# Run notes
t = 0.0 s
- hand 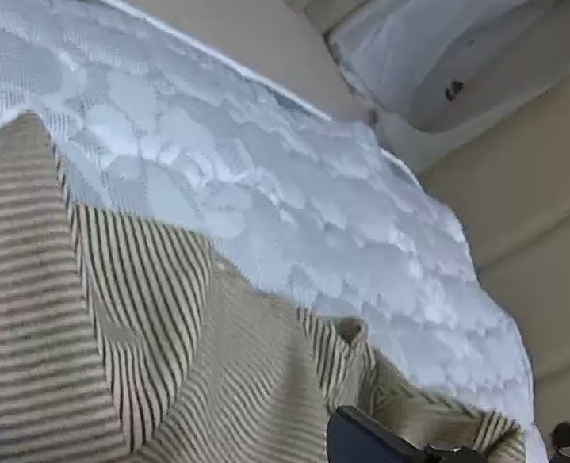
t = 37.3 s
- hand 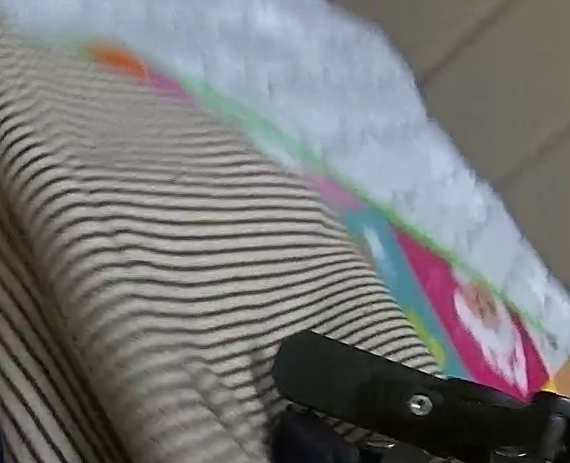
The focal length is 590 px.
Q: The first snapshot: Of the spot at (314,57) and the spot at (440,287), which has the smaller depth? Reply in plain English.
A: Of the spot at (314,57) and the spot at (440,287), nearest the camera position is the spot at (440,287).
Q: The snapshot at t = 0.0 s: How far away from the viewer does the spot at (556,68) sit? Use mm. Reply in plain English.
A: The spot at (556,68) has a depth from the camera of 1375 millimeters.
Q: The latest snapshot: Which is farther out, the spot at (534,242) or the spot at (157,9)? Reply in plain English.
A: Depth comparison of the spot at (534,242) and the spot at (157,9): the farther is the spot at (534,242).
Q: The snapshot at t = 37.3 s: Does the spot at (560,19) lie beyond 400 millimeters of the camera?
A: Yes
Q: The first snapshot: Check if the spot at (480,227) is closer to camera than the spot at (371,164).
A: No
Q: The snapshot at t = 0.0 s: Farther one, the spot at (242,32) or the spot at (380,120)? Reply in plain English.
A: From the camera's viewpoint, the farther of the spot at (242,32) and the spot at (380,120) is the spot at (380,120).
